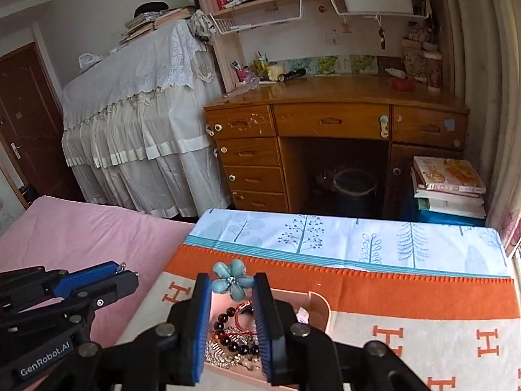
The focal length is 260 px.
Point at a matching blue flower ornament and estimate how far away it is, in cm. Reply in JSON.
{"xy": [233, 279], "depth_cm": 12.0}
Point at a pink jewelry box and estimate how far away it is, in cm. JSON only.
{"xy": [317, 305], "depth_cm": 31.6}
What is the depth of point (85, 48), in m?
1.738
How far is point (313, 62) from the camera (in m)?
1.217
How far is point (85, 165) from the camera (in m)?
1.850
